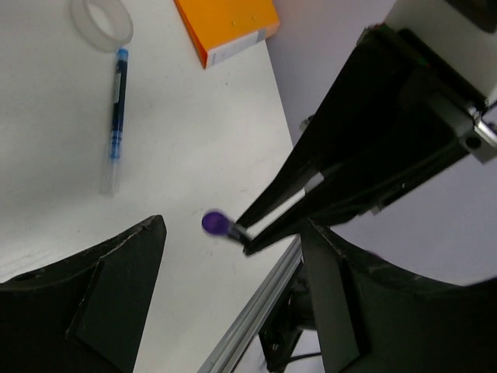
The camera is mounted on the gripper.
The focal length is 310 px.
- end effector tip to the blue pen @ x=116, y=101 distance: 19.9 centimeters
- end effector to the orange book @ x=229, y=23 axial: 40.0 centimeters
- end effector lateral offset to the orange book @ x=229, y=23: Left 1.7 centimeters
